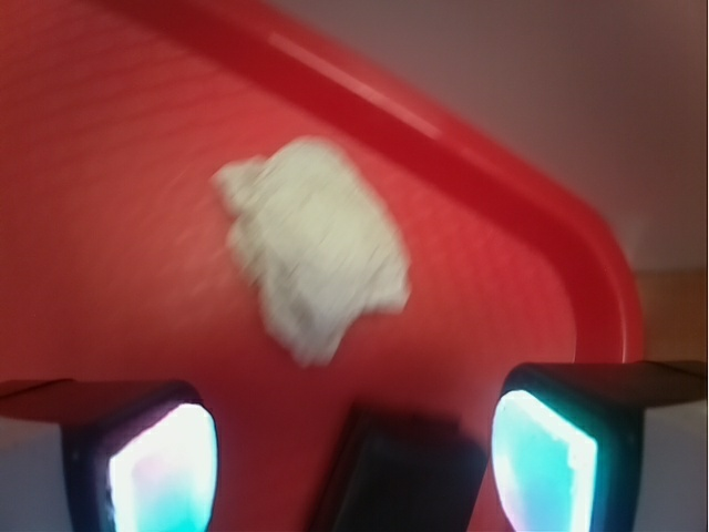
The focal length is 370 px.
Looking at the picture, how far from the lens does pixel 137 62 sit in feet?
0.405

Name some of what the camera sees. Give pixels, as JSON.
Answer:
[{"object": "white paper", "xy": [316, 245]}, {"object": "black block", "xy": [406, 478]}]

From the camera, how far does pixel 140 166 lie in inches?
4.82

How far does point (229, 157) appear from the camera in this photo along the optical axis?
0.425 feet

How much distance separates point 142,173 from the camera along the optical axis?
4.82 inches

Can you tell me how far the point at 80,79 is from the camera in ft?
0.389

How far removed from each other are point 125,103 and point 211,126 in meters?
0.030

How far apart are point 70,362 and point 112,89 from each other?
0.308ft

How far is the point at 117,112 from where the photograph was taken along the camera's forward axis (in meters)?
0.122

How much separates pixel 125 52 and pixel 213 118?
3.9cm

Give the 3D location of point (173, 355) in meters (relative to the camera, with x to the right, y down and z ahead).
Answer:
(-0.055, 0.028, 0.120)

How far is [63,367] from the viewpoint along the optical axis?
4.40 inches

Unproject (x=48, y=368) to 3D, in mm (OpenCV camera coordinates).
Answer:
(-93, 31, 111)

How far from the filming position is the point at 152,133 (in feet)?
0.407
